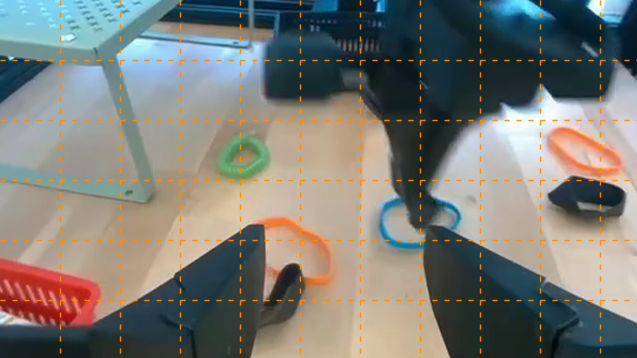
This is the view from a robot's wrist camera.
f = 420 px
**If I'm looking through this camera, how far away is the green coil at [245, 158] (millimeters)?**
around 380 millimeters

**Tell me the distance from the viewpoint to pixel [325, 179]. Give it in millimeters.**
around 362 millimeters

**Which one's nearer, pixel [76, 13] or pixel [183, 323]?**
pixel [183, 323]

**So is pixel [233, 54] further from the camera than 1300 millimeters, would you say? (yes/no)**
no

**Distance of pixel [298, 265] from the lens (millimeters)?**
around 270 millimeters

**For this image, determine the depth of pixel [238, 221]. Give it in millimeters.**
around 323 millimeters

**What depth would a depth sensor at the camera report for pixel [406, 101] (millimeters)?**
around 224 millimeters

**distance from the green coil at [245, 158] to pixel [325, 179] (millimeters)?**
around 76 millimeters

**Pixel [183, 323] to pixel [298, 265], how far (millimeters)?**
around 214 millimeters

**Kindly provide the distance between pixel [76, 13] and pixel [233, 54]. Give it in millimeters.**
around 271 millimeters

